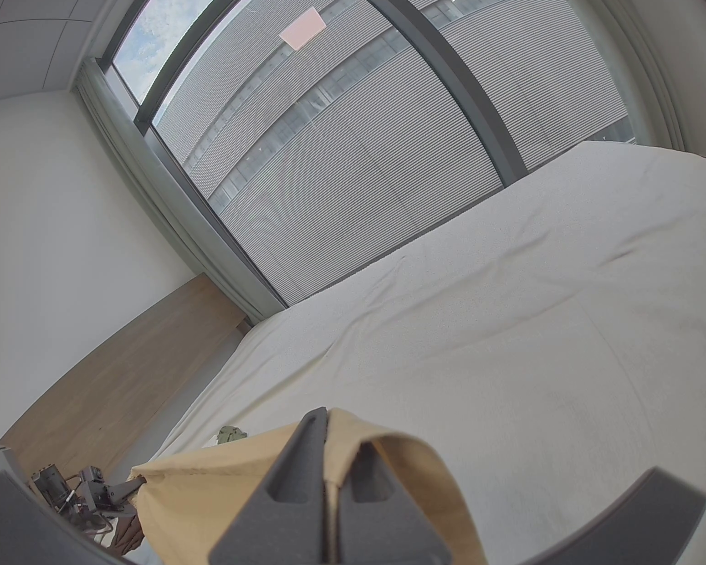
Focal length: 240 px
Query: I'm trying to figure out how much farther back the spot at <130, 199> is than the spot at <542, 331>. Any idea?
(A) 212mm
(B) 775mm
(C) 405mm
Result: B
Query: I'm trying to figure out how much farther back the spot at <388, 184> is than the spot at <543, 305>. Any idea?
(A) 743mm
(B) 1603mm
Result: A
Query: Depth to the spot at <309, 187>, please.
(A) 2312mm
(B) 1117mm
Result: B
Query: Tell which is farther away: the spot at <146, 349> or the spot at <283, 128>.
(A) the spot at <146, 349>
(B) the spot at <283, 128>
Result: B
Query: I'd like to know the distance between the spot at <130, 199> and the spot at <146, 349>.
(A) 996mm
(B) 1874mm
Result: A
